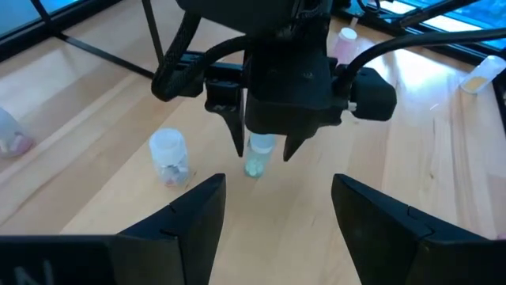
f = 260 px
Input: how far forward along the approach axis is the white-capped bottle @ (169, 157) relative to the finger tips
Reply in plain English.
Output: Along the tool axis, the white-capped bottle @ (169, 157) sits beyond the tool tip by 12.2 centimetres.
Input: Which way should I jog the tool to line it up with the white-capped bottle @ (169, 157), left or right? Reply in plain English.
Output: The lateral correction needed for the white-capped bottle @ (169, 157) is to the left.
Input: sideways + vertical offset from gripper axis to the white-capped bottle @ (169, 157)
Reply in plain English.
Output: The in-plane displacement from the gripper axis to the white-capped bottle @ (169, 157) amounts to 9.0 centimetres left and 3.6 centimetres down.
